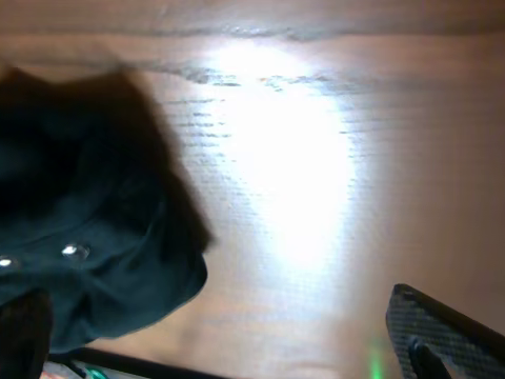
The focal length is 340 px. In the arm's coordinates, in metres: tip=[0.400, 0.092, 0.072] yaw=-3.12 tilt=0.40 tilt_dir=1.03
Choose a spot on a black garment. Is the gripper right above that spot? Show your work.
Black garment: pixel (26, 204)
Where the gripper would land: (258, 139)
Offset right in the image ≈ -0.095 m
Offset up in the image ≈ -0.019 m
Image right, in the arm's axes = (cos(yaw), sin(yaw)) = (cos(-3.12), sin(-3.12)) = (-1.000, -0.022)
Image up, in the arm's axes = (-sin(yaw), cos(yaw)) = (0.022, -1.000)
Move = offset right × image right + offset up × image up = -0.095 × (-1.000, -0.022) + (-0.019) × (0.022, -1.000) = (0.095, 0.021) m
Target = tip + move = (0.400, 0.092) + (0.095, 0.021) = (0.495, 0.113) m
Distance to move = √(0.095² + 0.021²) = 0.097 m
Lined up (within 0.02 m)? 0.097 ≥ 0.02, so no
